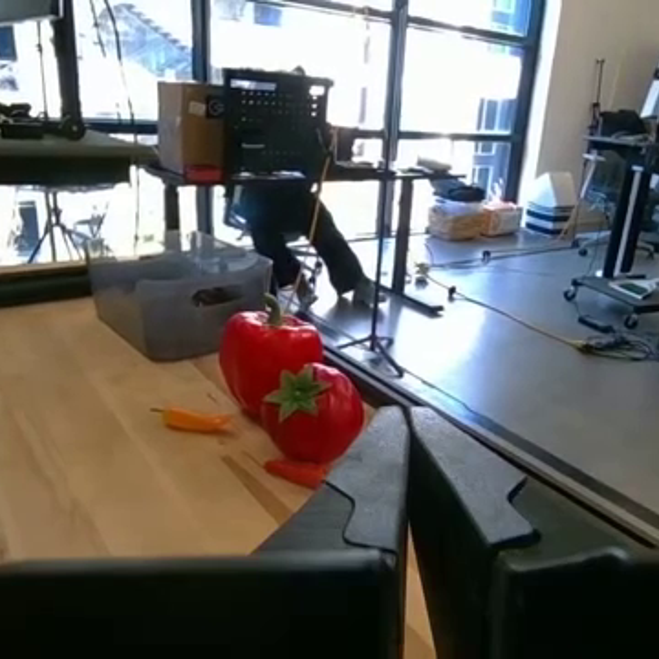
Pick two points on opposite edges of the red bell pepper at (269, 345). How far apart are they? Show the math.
Physical size ≈ 7.7 cm
Opposite edges: (227, 383), (298, 320)
Size in the image = √((298 - 227)² + (383 - 320)²) = 95 px
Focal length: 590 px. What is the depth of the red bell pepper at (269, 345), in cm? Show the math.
Depth = focal length × physical size / size in the image = 590 × 7.7 / 95 = 47.8 cm
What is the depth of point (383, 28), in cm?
423.6
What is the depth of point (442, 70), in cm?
470.7
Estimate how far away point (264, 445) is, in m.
0.435
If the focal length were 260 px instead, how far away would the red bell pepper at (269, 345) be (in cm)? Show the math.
Depth = focal length × physical size / size in the image = 260 × 7.7 / 95 = 21.1 cm
